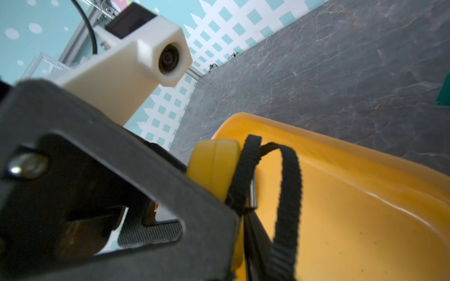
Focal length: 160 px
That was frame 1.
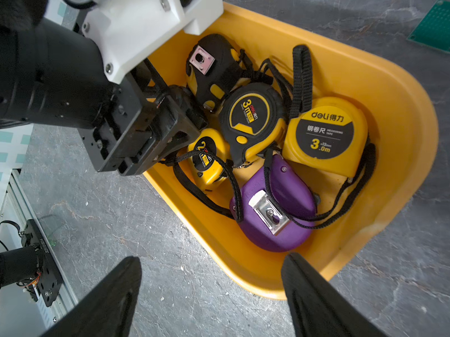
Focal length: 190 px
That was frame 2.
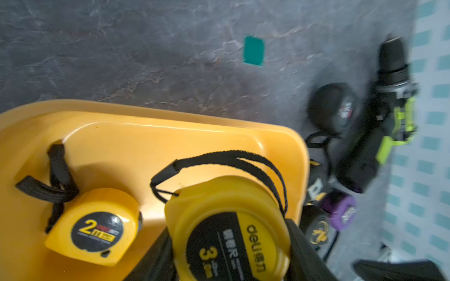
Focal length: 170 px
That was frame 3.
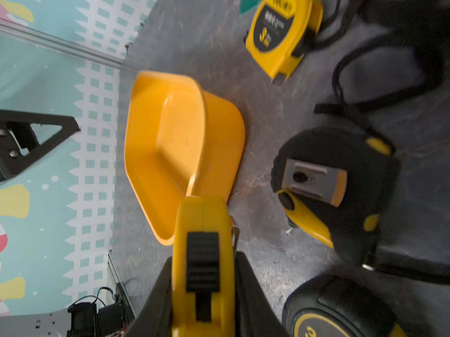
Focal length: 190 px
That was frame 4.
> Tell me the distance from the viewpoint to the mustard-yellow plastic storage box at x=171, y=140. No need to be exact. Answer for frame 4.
Estimated at 0.33 metres.
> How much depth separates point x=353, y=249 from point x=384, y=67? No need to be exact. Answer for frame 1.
0.03 metres, approximately.
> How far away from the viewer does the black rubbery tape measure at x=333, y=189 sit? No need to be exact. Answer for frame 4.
Somewhere near 0.11 metres.
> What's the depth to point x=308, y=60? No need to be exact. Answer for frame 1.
Depth: 0.24 metres.
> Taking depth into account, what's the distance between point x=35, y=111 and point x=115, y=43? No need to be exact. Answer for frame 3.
roughly 0.08 metres
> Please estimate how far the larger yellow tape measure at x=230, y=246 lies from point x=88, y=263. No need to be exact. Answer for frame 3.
Around 0.18 metres.
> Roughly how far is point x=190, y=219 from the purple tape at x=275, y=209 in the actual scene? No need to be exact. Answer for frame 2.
0.07 metres
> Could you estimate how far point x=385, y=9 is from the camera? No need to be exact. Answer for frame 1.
It's roughly 0.18 metres from the lens.
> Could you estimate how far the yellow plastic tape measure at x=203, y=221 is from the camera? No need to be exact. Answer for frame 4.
It's 0.07 metres away.
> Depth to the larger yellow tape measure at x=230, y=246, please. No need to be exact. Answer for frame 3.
It's 0.06 metres away.
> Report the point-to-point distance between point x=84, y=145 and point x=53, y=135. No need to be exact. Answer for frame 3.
About 0.02 metres, straight-line.
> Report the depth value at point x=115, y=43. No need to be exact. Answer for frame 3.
That's 0.14 metres.
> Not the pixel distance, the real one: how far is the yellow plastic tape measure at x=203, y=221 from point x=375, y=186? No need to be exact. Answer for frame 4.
~0.08 metres
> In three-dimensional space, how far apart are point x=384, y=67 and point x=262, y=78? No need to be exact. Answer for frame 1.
Around 0.19 metres.
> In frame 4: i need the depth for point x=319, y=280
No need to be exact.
Estimated at 0.13 metres.
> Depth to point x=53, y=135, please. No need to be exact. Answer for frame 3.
About 0.13 metres.
